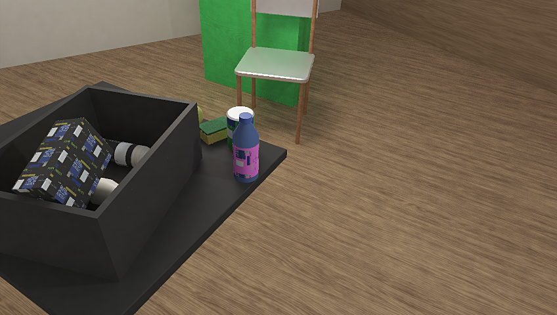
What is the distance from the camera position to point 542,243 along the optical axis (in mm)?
1853

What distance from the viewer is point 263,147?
1.066m

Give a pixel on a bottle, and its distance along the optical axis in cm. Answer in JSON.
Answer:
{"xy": [245, 149], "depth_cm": 88.3}

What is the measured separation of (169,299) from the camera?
152.7 centimetres

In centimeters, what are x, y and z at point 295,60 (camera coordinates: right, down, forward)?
(10.5, -60.5, 236.0)

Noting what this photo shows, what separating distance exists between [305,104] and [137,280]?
2112mm

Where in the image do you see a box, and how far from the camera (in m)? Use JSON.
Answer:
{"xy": [66, 165], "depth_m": 0.657}

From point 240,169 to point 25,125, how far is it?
687 millimetres

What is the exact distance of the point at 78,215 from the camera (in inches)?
24.00

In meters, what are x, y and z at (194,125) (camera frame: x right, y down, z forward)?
(-0.205, -0.080, 0.926)

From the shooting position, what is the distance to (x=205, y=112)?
2.704 metres

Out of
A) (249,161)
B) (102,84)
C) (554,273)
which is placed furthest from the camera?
(554,273)

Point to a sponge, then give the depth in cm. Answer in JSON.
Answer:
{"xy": [213, 130], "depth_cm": 105.9}

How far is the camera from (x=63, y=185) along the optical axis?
2.129 feet

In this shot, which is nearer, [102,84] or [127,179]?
[127,179]

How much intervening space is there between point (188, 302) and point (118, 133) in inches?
32.39

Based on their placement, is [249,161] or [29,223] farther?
[249,161]

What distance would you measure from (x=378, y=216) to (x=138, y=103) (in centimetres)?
139.9

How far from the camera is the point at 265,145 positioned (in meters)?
1.077

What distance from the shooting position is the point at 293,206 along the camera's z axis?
198.3 centimetres
